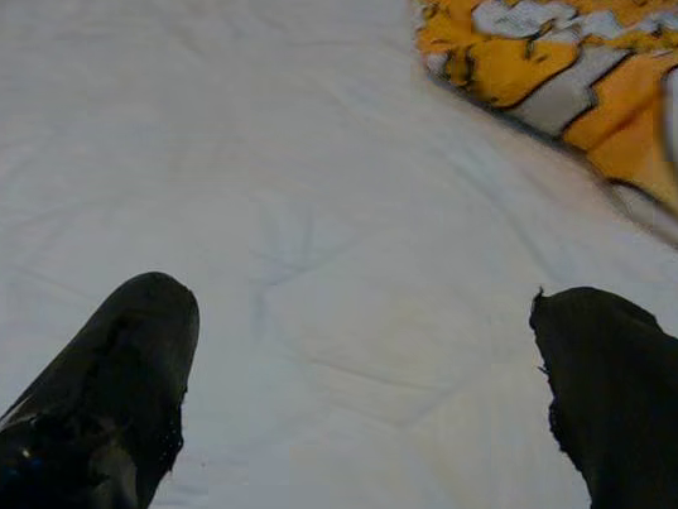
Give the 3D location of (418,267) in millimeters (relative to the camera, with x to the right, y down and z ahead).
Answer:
(53, 9, 341)

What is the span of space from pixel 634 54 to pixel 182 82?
0.42m

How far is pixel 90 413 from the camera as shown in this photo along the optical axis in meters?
0.06

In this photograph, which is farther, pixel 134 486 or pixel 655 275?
pixel 655 275

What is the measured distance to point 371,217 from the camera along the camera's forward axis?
0.38 metres

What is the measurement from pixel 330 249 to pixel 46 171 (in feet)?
0.80

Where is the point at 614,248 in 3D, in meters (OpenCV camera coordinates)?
(0.192, -0.004, 0.360)

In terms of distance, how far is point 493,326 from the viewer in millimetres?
307

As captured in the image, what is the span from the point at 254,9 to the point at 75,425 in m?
0.76

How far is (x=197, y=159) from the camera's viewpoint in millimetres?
428

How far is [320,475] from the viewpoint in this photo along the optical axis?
24.3 centimetres

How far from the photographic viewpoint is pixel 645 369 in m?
0.07

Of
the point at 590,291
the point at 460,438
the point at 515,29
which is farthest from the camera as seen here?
the point at 515,29

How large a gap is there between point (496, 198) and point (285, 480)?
26.3 cm

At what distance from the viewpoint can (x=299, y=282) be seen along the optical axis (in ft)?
1.08

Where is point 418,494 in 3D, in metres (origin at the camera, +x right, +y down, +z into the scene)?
(0.037, 0.112, 0.240)

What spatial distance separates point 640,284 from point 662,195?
0.07 metres

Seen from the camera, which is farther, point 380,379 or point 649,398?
point 380,379

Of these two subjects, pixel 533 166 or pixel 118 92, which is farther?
pixel 118 92

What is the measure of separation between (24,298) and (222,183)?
0.16 m

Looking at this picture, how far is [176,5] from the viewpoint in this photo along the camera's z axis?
28.49 inches

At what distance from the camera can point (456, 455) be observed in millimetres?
251

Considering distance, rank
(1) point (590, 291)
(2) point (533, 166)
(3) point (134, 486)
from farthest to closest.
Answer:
1. (2) point (533, 166)
2. (1) point (590, 291)
3. (3) point (134, 486)
